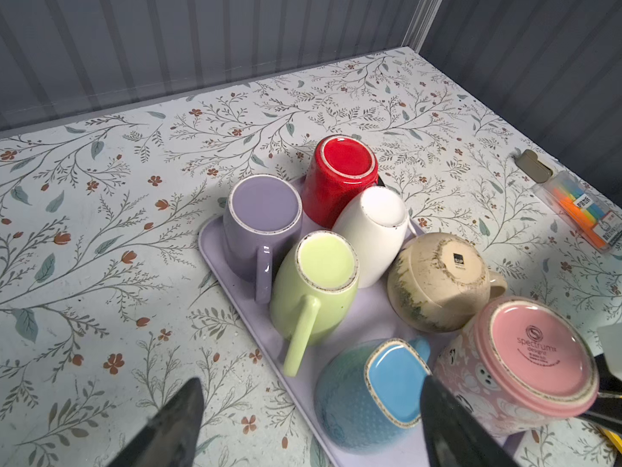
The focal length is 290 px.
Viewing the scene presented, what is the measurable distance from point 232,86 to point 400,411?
527 mm

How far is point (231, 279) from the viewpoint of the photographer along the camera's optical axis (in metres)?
0.330

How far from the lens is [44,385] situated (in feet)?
0.826

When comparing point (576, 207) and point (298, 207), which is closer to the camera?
point (298, 207)

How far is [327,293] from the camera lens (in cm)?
23.4

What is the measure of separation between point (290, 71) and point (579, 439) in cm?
68.3

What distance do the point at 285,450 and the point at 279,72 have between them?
0.590m

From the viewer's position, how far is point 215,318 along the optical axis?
309 mm

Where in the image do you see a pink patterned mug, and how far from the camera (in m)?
(523, 362), 0.211 m

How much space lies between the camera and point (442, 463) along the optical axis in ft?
0.267

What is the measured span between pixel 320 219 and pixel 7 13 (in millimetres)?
428

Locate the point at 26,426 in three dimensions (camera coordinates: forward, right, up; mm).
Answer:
(236, -231, -146)

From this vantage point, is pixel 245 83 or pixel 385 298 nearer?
pixel 385 298

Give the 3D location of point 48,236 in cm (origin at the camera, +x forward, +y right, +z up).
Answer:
(31.7, -28.9, -0.2)

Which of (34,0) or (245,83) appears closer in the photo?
(34,0)

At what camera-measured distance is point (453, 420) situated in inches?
2.94

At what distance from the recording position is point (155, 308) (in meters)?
0.301

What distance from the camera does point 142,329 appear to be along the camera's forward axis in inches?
11.38

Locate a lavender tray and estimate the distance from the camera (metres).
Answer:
[371, 322], 0.337 metres
